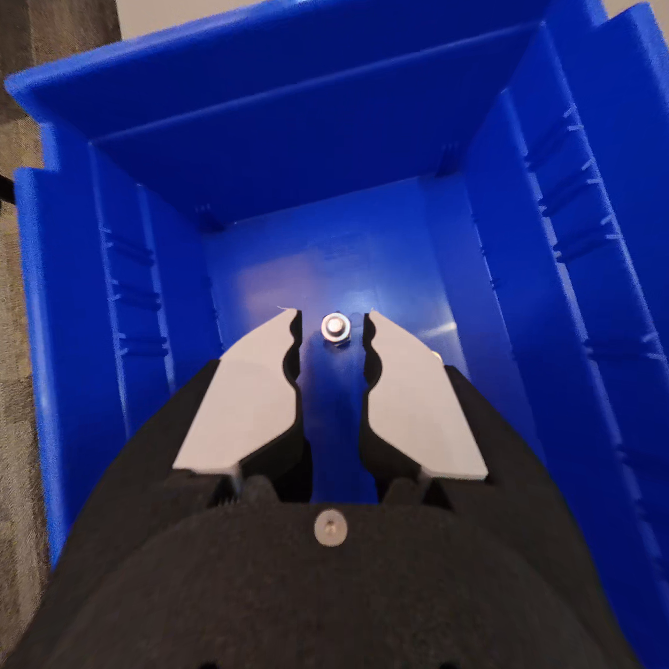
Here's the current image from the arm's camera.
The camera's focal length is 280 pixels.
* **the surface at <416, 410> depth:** 7.7 cm
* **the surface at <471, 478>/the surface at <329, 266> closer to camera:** The surface at <471, 478>
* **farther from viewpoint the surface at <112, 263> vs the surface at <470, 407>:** The surface at <112, 263>
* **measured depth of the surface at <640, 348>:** 10.7 cm
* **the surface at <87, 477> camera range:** 9.3 cm
